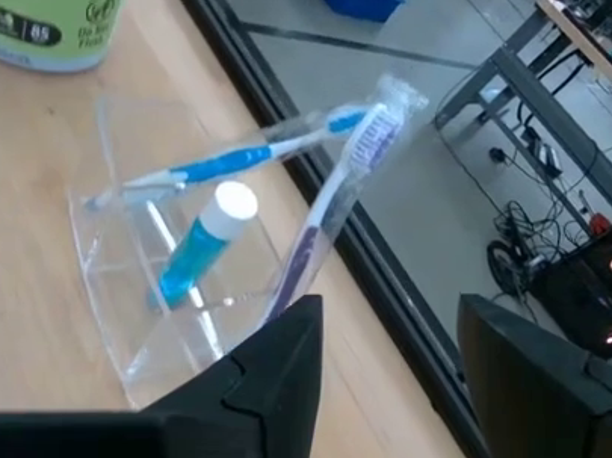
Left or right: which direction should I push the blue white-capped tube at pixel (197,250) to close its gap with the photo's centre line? Right.
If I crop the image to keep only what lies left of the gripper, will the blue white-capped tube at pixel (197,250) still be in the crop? Yes.
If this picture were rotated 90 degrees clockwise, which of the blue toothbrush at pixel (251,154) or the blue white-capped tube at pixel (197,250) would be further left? The blue white-capped tube.
